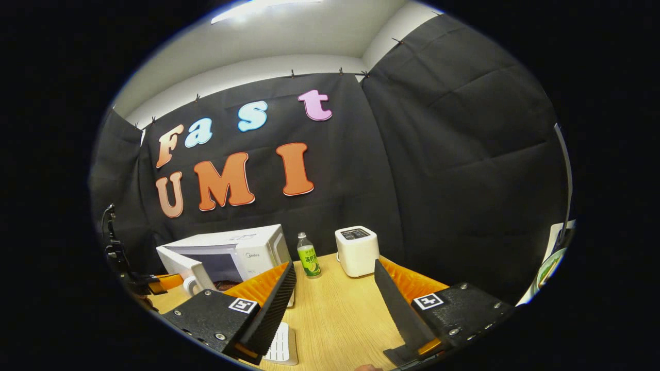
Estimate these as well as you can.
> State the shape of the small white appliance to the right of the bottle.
Boxy with rounded corners
> what is distance of the surface at (x=334, y=67) to the camera
I need it in cm.
122.2 centimetres
> depth check: the surface at (x=198, y=192) vs the white boxy appliance located at (x=357, y=252), which is farther
the surface at (x=198, y=192)
> How much distance separates the camera from the green-labelled bottle located at (x=308, y=256)? I need it in cm.
53.3 centimetres
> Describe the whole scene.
A fisheye view shows a light wooden table with a white microwave, a bottle with a green label and a small white appliance on it. Black cloth hangs behind, with large colourful letters spelling "Fast UMI". Two black and orange gripper fingers reach in from the lower part of the view.
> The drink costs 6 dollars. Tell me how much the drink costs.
The drink costs 6 dollars.
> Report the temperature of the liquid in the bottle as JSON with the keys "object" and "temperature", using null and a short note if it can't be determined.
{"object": "bottle", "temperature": null, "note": "The temperature can't be told from a photo."}
> camera to the surface at (x=245, y=267) longer than camera to the surface at (x=281, y=73)?
nope
